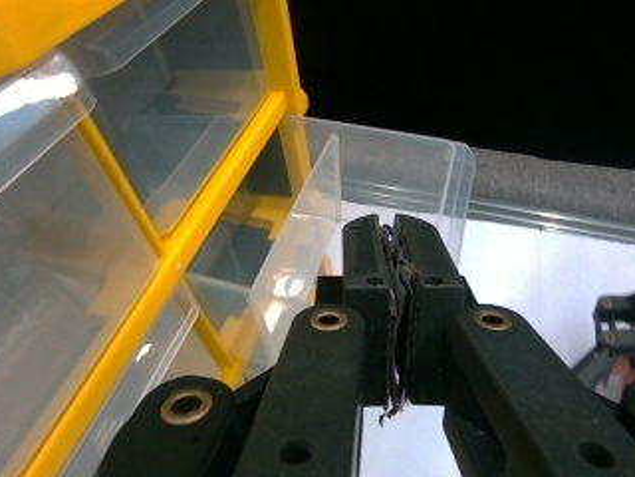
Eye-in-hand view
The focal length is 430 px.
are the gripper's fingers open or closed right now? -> closed, or very nearly
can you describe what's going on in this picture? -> a black two-fingered gripper points out over a white surface, next to a yellow frame holding clear plastic drawers. one of the drawers is pulled out, and the background past the table is dark. part of another black mechanical thing shows at the right edge.
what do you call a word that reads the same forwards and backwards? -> a palindrome
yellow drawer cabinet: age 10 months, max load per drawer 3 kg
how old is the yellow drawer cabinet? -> it's 10 months old.
From where this photo was taken, how far away is pixel (86,185)? No need to be exact. -> 131 millimetres
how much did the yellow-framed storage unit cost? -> there's no way to tell its price from the photo.
